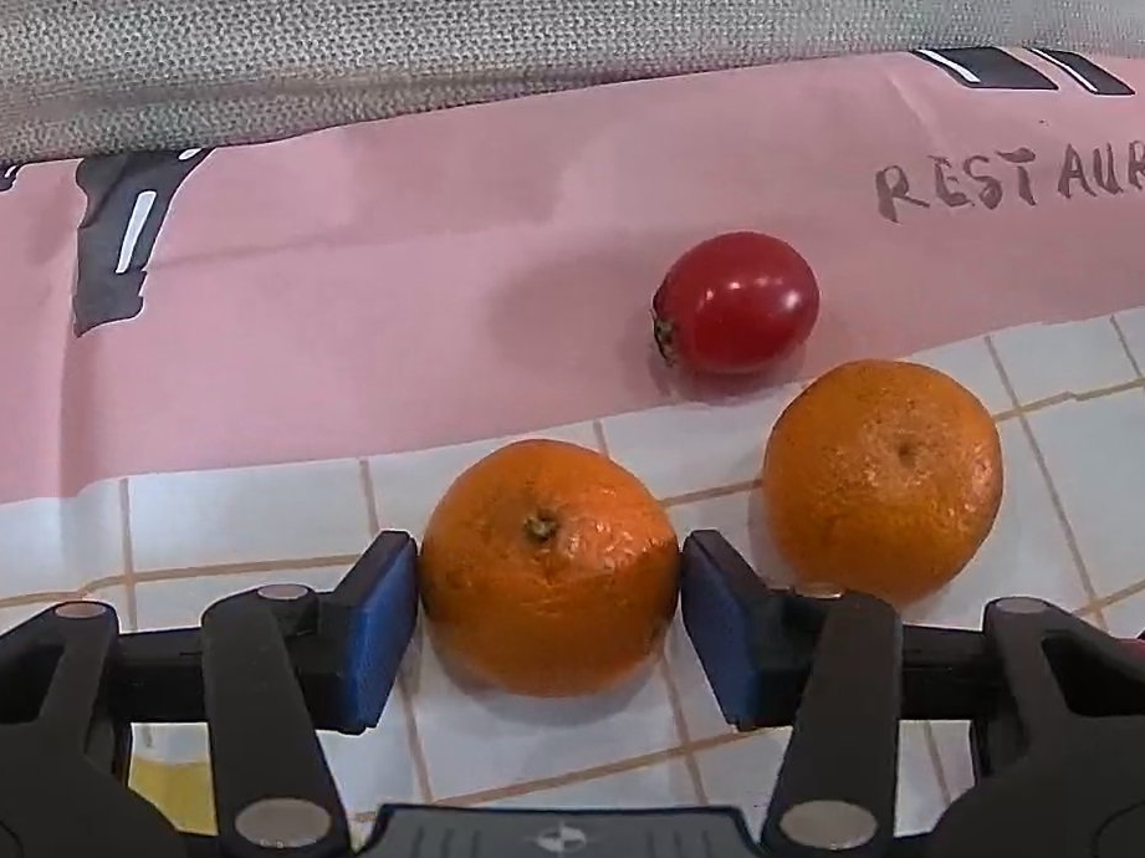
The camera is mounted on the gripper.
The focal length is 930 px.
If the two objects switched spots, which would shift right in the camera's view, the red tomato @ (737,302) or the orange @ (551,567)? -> The orange
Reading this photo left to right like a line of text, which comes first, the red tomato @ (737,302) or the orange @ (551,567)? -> The orange
